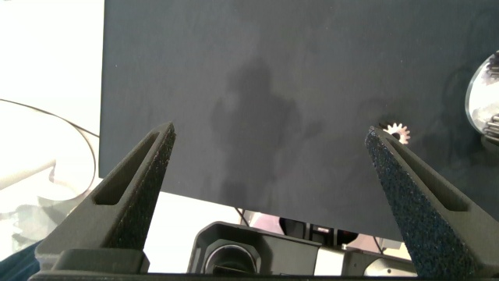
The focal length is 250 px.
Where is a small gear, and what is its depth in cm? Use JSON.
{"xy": [401, 132], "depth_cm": 34.8}
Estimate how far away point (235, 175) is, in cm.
40.3
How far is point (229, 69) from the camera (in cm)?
35.8
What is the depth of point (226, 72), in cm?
36.0
